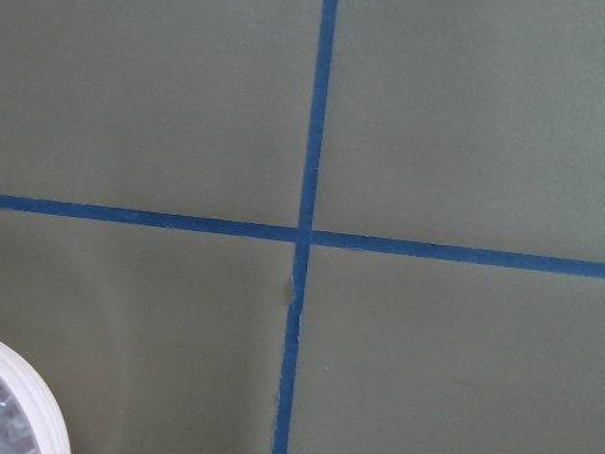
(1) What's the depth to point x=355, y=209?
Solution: The depth is 0.375 m.
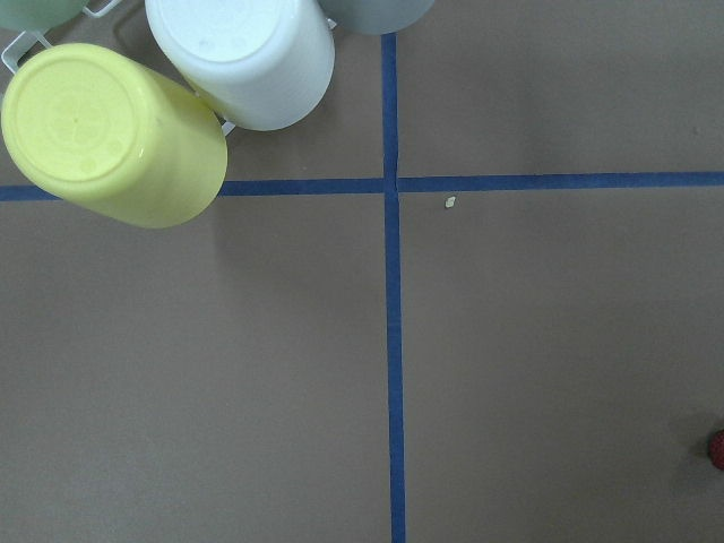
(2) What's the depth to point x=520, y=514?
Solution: The depth is 0.362 m.
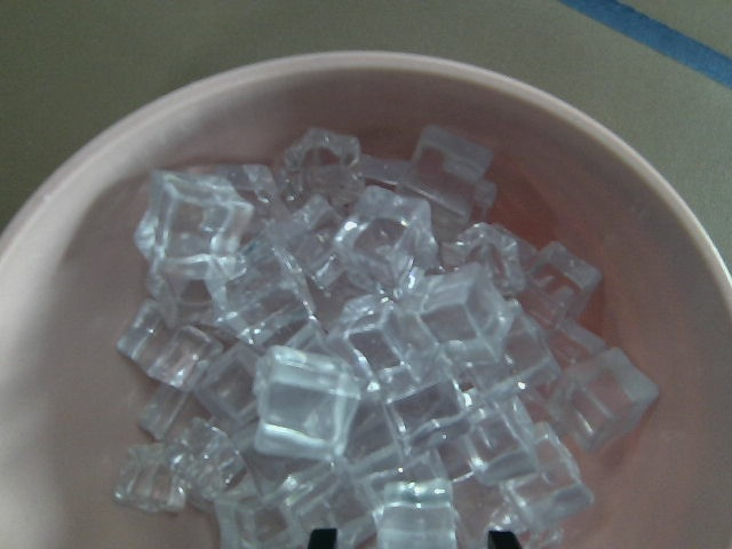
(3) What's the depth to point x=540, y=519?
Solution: The depth is 0.171 m.
